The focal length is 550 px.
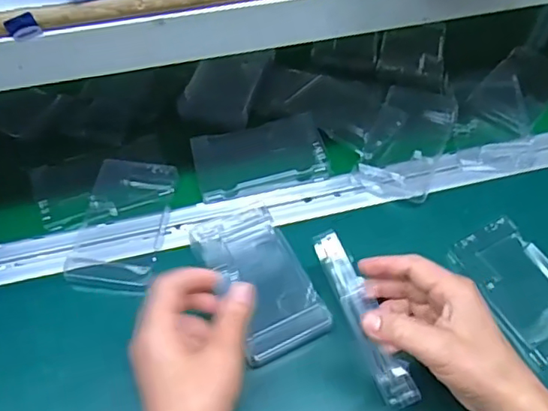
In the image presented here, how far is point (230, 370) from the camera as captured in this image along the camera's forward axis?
0.346 metres

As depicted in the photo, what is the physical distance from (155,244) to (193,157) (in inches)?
4.09

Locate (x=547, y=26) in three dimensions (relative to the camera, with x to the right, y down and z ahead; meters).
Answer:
(0.444, -0.291, 0.892)

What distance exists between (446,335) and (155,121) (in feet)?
1.159

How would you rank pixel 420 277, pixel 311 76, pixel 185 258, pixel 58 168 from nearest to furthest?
pixel 420 277 < pixel 185 258 < pixel 58 168 < pixel 311 76

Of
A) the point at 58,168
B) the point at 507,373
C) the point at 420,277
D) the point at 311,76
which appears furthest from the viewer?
the point at 311,76

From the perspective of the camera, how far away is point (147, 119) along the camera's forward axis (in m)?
0.561

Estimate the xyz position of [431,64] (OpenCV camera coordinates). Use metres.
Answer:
(0.179, -0.161, 0.626)

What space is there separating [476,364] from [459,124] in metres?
0.300

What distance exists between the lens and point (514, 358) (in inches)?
14.25

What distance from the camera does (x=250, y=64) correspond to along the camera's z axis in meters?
0.601

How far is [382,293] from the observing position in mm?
446

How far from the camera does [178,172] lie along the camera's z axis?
53.3 cm

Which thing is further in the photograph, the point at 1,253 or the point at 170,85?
the point at 170,85

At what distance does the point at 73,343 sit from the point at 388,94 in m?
0.392

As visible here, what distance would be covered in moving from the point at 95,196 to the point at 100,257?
0.067m

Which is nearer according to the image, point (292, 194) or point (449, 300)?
point (449, 300)

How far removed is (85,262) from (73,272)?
0.53 inches

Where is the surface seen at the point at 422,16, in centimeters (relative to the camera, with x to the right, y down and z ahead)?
(11.0, -14.1, 40.9)

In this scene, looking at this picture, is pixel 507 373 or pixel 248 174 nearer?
pixel 507 373

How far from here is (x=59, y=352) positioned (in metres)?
0.434

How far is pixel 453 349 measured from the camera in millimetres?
354

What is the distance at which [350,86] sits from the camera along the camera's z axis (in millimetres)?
595
